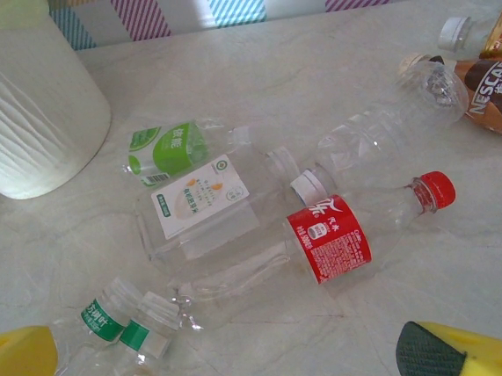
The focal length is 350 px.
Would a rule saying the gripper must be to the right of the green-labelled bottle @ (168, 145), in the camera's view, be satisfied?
yes
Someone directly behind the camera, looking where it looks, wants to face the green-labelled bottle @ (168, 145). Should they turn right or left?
left
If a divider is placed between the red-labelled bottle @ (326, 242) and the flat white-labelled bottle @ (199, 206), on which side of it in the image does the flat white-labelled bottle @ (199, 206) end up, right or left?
left
